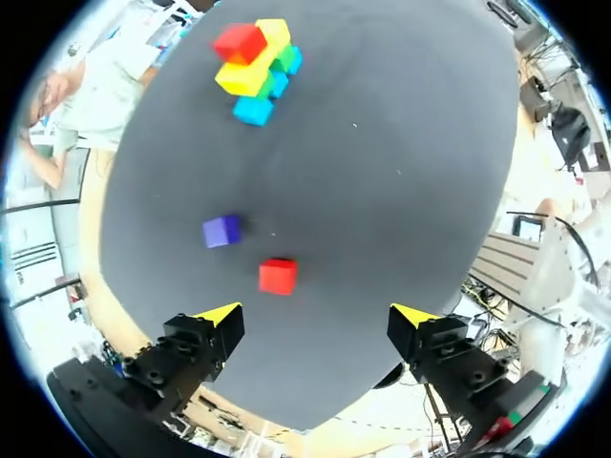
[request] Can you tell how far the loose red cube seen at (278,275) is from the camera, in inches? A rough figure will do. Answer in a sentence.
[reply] The range from the camera to the loose red cube seen at (278,275) is 8 in.
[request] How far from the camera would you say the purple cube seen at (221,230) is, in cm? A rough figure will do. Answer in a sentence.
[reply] The purple cube seen at (221,230) has a depth from the camera of 20 cm.
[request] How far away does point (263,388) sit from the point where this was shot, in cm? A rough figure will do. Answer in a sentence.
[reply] From where the picture was taken, point (263,388) is about 26 cm away.
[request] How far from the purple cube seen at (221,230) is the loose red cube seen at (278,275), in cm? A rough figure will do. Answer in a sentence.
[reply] The distance of the loose red cube seen at (278,275) from the purple cube seen at (221,230) is about 8 cm.
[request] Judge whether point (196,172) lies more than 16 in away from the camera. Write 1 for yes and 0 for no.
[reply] 0
